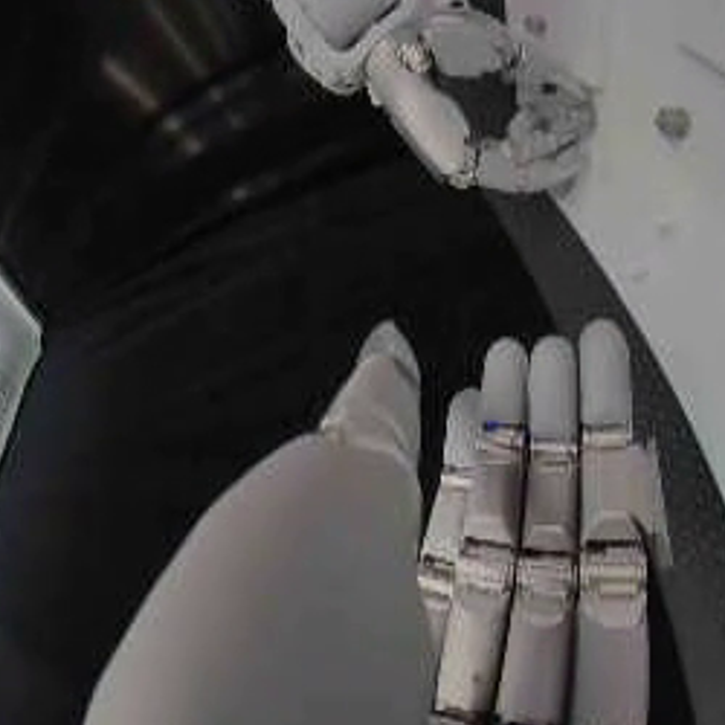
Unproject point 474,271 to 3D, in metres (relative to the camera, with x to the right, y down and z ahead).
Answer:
(0.293, -0.201, 1.039)

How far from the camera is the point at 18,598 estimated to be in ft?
2.934

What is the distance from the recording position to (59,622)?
818 mm

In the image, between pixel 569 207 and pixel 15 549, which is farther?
pixel 15 549

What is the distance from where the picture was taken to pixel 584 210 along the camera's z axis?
298 mm

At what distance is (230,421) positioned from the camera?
0.994 meters

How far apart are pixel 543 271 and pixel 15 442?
1.917 meters

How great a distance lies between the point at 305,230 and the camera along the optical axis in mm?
1319

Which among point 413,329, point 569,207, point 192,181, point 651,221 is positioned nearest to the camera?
point 651,221

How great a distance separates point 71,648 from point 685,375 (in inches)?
50.79

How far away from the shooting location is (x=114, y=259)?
1.471 meters

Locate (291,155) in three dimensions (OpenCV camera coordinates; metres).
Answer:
(-0.243, -0.596, 1.358)

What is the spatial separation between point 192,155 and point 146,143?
6.81 inches

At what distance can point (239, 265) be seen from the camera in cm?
132.8

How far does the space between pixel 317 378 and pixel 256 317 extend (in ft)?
1.001

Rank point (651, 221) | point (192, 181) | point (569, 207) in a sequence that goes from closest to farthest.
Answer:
point (651, 221), point (569, 207), point (192, 181)

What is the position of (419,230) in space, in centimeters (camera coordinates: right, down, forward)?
(16.6, -31.7, 117.3)

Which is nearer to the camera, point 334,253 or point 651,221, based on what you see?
point 651,221

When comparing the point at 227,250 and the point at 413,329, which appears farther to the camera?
the point at 227,250

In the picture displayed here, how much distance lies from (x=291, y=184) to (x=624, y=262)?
1.333m

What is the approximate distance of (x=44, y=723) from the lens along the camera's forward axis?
0.644m

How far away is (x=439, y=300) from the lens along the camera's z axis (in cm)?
101.5

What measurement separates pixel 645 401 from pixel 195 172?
4.845 ft
